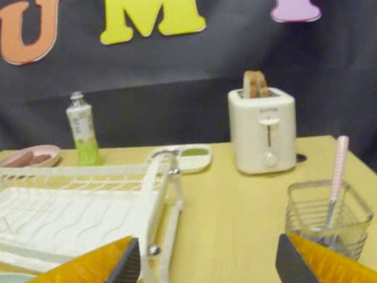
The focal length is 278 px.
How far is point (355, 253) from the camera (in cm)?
24.8
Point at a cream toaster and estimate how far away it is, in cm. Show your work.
Position in the image: (262, 128)
Endpoints: (230, 132), (294, 128)
Size in pixels = sqrt((294 - 230)^2 + (132 - 128)^2) = 64 px
Real size ≈ 13.3 cm
Depth = focal length * real size / size in pixels = 278 * 13.3 / 64 = 57.8 cm
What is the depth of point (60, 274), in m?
0.090
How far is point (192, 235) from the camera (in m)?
0.387
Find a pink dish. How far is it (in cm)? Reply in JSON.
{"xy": [31, 157], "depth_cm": 72.4}
